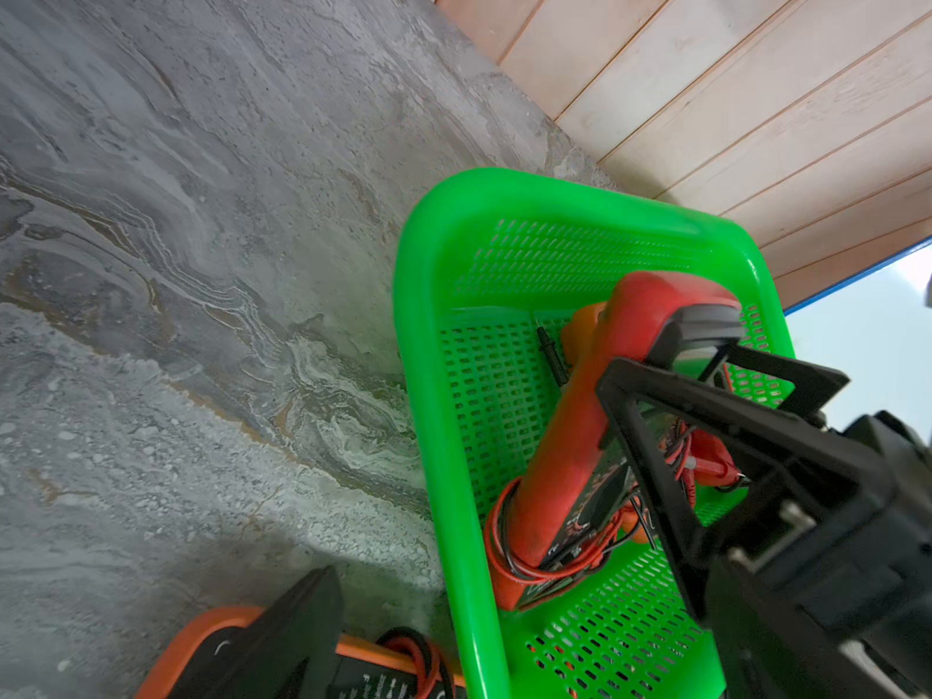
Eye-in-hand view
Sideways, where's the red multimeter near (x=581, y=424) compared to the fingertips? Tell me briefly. That's 0.024 meters to the right.
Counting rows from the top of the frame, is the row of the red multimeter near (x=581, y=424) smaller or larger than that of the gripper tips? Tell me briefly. The row number is smaller for the red multimeter near (x=581, y=424).
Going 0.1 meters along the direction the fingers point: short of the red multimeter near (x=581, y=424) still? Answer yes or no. No
